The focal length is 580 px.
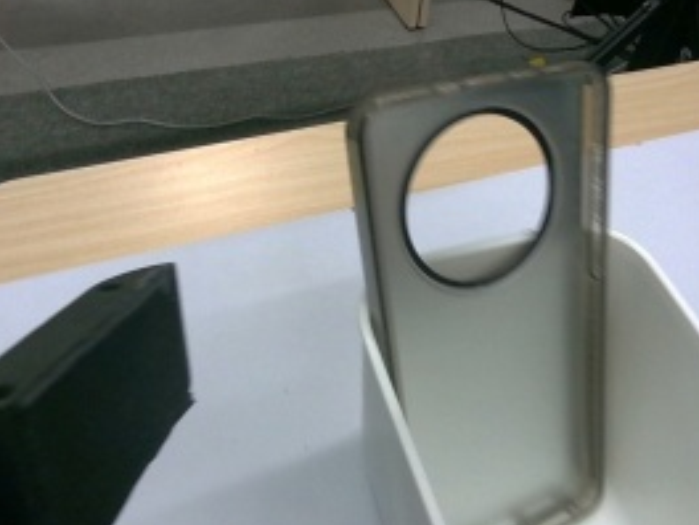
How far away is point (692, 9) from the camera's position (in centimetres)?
122.7

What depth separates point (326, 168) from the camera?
14.71 inches

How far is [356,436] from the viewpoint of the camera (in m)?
0.245

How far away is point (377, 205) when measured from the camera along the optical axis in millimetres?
148

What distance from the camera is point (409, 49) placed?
5.273 ft

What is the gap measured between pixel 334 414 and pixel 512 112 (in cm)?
15.2

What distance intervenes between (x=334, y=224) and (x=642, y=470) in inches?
7.46

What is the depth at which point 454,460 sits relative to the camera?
0.638 feet

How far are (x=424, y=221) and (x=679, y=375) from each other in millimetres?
169

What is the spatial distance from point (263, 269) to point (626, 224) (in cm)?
20.8

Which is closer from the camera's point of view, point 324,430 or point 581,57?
point 324,430

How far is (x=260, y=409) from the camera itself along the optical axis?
0.251 meters

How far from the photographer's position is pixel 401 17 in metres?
1.699

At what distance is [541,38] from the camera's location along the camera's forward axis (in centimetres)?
165.2

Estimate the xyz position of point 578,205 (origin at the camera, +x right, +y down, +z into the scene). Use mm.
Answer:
(71, -18, 172)

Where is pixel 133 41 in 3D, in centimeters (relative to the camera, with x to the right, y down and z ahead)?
(-58.5, -60.5, 160.0)

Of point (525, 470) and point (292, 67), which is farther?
point (292, 67)

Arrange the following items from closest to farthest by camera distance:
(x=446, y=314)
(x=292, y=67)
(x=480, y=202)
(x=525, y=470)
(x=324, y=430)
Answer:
(x=446, y=314)
(x=525, y=470)
(x=324, y=430)
(x=480, y=202)
(x=292, y=67)

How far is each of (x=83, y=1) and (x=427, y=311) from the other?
1.918 m

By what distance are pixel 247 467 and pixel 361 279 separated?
0.102m

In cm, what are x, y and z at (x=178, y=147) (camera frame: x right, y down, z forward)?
(-38.9, -26.6, 135.3)

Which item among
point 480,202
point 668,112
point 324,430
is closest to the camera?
point 324,430

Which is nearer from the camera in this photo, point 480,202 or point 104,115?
point 480,202
